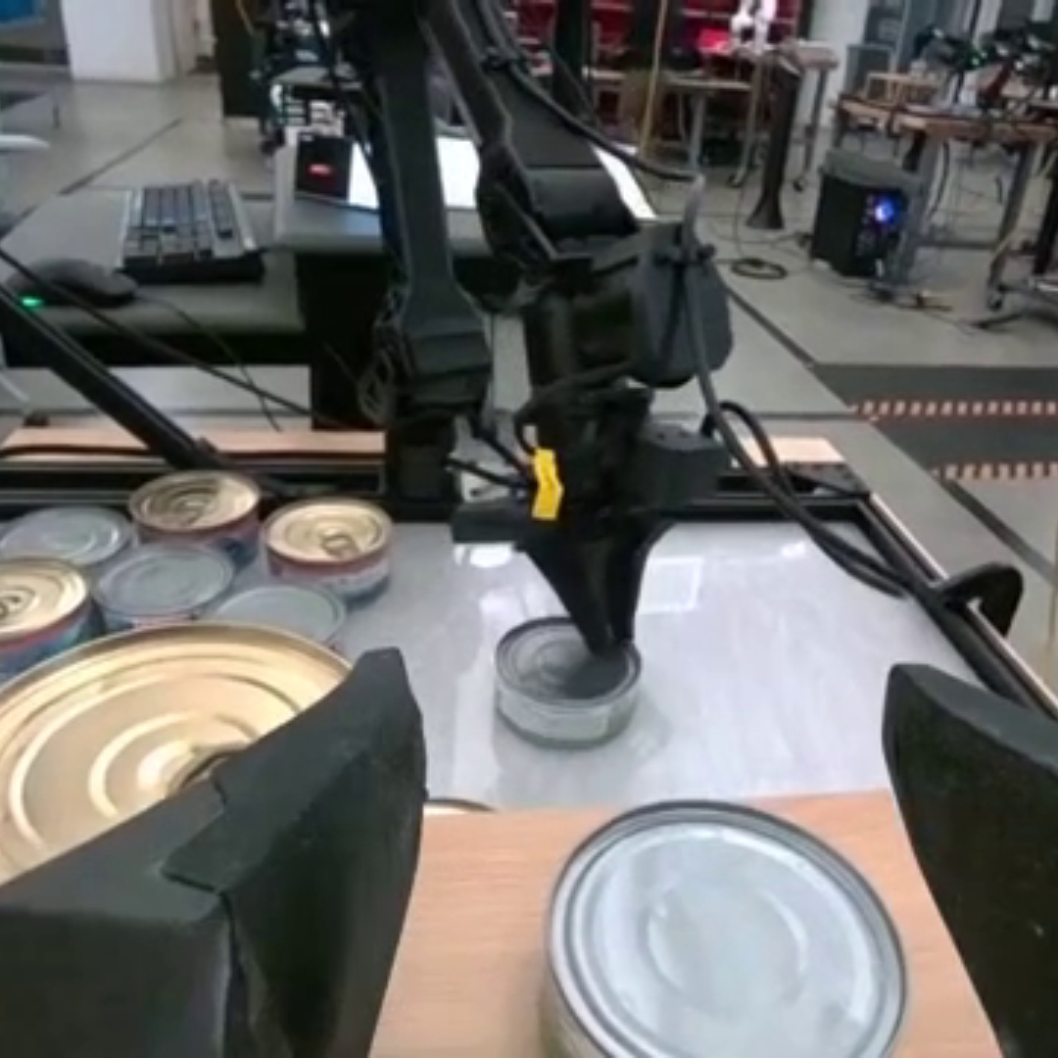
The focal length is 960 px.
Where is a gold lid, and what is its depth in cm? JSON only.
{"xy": [116, 721], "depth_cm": 20.3}
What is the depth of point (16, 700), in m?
0.203
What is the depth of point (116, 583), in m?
0.603
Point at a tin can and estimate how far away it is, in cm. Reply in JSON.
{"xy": [724, 953], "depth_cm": 21.0}
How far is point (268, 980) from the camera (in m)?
0.067
